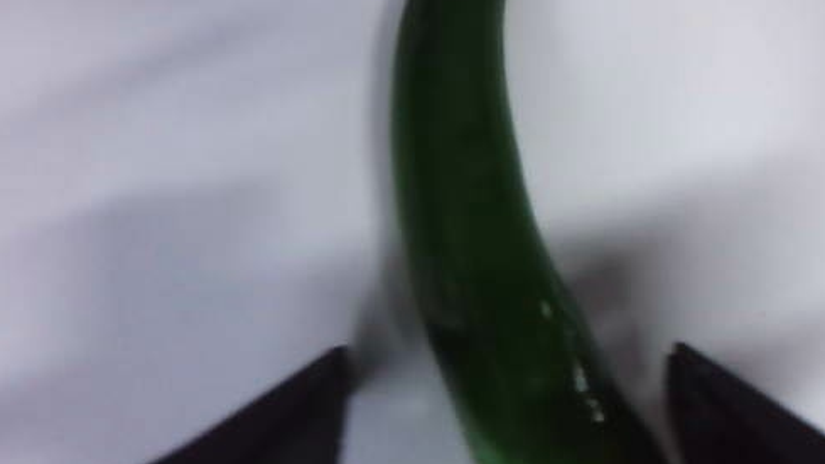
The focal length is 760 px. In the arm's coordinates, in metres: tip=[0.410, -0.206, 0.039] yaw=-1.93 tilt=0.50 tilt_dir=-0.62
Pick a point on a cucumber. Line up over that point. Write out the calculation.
Cucumber: at (505, 319)
Where the gripper would land: (508, 371)
Offset right in the picture ≈ -0.003 m
Offset up in the picture ≈ 0.010 m
Picture right, in the arm's axes = (cos(yaw), sin(yaw)) = (cos(-1.93), sin(-1.93)) = (-0.352, -0.936)
Picture up, in the arm's axes = (-sin(yaw), cos(yaw)) = (0.936, -0.352)
Move = offset right × picture right + offset up × picture up = -0.003 × (-0.352, -0.936) + 0.010 × (0.936, -0.352) = (0.010, -0.001) m
Goal = tip + move = (0.410, -0.206) + (0.010, -0.001) = (0.420, -0.207) m
Length of the move = √(0.010² + (-0.001)²) = 0.010 m
Lined up before the move (within 0.02 m)? 0.010 < 0.02, so yes
